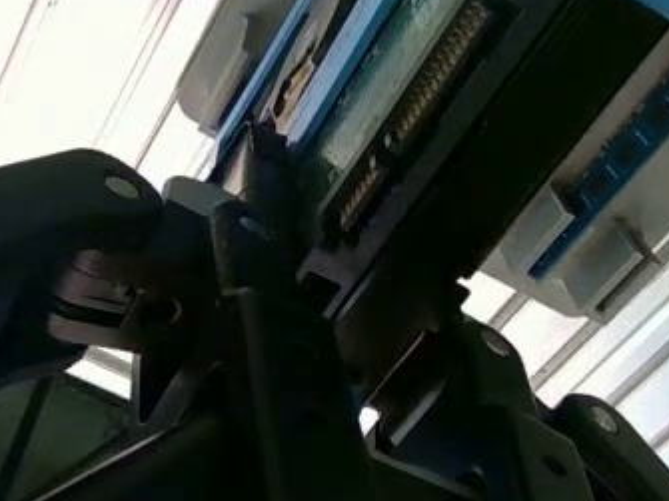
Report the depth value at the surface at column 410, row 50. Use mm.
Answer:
131
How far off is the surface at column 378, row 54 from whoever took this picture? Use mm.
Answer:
146
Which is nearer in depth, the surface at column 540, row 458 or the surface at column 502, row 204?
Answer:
surface at column 540, row 458
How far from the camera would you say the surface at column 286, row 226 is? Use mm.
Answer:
130
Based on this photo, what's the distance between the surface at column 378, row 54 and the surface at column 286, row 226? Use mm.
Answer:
39
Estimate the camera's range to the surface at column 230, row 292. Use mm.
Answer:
97
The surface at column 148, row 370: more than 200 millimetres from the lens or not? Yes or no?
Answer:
No
